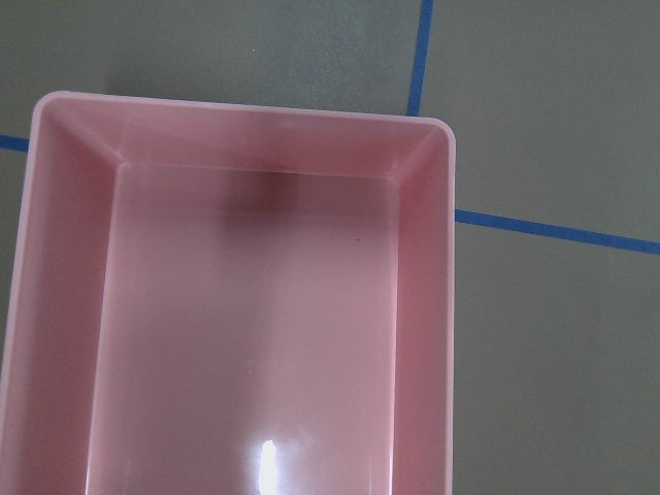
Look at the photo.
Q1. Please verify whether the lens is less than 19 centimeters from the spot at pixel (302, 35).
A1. No.

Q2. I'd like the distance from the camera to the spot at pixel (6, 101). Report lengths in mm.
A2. 369 millimeters.

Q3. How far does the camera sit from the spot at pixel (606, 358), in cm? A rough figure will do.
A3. 38 centimeters.

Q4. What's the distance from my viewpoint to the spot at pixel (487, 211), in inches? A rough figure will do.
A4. 15 inches.

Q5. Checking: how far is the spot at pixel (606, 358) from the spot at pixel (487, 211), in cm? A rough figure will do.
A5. 15 centimeters.

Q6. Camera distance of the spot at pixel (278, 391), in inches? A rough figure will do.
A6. 14 inches.

